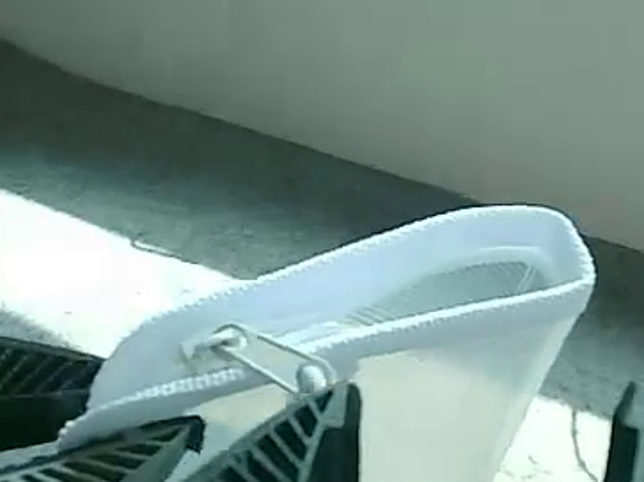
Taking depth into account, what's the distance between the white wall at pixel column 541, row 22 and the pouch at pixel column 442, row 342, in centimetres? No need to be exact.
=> ~36 centimetres
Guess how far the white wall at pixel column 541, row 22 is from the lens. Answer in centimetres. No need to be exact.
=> ~49 centimetres
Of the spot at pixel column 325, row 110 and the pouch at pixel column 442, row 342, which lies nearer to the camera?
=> the pouch at pixel column 442, row 342
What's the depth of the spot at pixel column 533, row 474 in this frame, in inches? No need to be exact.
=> ~15 inches
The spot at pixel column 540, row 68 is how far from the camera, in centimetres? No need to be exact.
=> ~50 centimetres
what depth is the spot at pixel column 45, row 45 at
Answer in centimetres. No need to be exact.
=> ~74 centimetres
